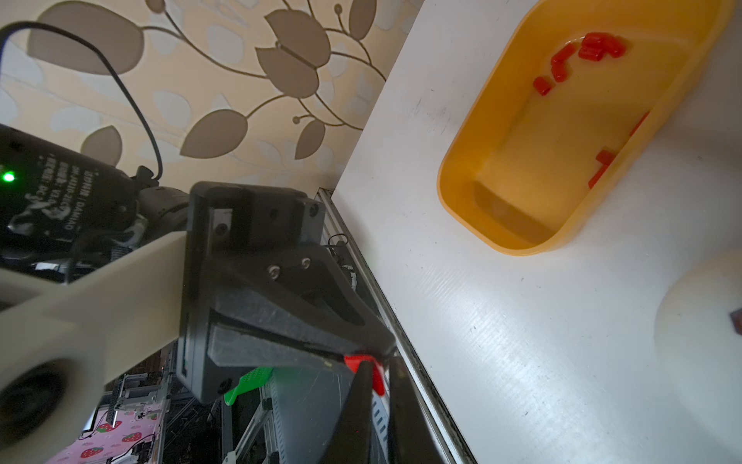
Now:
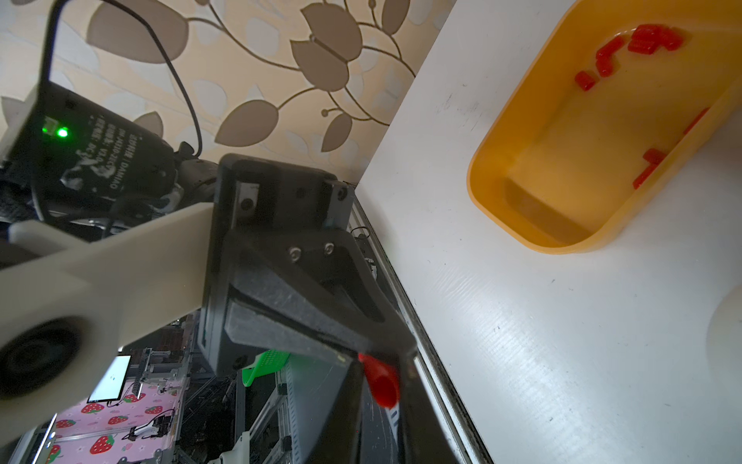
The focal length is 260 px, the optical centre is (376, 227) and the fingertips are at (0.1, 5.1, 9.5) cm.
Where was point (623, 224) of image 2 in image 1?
[582, 222]
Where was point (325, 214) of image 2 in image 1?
[299, 232]
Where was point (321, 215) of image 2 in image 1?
[295, 233]
